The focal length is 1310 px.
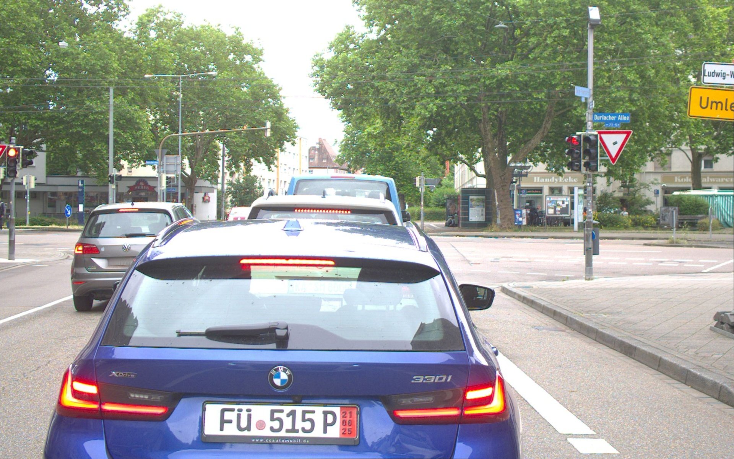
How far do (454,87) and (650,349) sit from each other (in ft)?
183

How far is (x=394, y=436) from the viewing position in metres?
4.37

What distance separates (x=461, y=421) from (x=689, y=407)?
6400 mm

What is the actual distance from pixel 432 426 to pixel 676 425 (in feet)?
18.0

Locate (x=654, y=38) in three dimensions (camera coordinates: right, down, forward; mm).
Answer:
(14967, -9558, 67653)

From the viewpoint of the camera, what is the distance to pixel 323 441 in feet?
14.3

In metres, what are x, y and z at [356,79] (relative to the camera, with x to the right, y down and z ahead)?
(-0.47, -7.85, 71.35)

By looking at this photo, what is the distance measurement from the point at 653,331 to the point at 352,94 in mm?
57730

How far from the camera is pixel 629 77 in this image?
220ft

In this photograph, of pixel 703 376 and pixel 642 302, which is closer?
pixel 703 376

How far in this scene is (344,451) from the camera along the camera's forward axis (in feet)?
14.3

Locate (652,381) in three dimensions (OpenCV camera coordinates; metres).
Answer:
(2.62, 1.41, 11.90)

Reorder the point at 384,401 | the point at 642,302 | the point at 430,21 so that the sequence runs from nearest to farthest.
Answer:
the point at 384,401, the point at 642,302, the point at 430,21

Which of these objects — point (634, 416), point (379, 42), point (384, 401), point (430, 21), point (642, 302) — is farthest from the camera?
point (379, 42)

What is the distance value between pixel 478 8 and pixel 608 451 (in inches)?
2399

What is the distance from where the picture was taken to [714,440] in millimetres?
8854

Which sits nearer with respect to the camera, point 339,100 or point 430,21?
point 430,21

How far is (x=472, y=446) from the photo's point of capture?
441 centimetres

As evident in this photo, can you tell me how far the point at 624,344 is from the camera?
1463 cm

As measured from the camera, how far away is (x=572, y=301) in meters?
20.4

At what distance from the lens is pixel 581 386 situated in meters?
11.5

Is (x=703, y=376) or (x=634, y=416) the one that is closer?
(x=634, y=416)

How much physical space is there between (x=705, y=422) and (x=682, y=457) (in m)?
1.63
